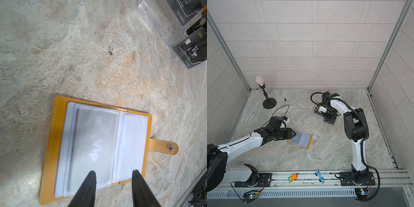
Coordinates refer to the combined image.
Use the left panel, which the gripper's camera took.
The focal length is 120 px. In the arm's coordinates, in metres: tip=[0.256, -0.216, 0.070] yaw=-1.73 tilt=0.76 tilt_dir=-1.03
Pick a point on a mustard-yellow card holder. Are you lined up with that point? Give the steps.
Mustard-yellow card holder: pixel (54, 143)
Going straight down, the gripper lands at: (87, 152)
Offset right in the image ≈ -0.036 m
Offset up in the image ≈ 0.016 m
Image right, in the arm's axes = (cos(yaw), sin(yaw)) = (cos(-1.73), sin(-1.73)) = (-0.159, -0.987)
Image up, in the arm's axes = (-sin(yaw), cos(yaw)) = (0.987, -0.159)
Move = offset right × image right + offset up × image up = -0.036 × (-0.159, -0.987) + 0.016 × (0.987, -0.159) = (0.022, 0.033) m
Target = tip + move = (0.256, -0.216) + (0.022, 0.033) = (0.278, -0.183) m
Distance to move = √(0.022² + 0.033²) = 0.040 m
Lined up (within 0.02 m)? 0.040 ≥ 0.02, so no
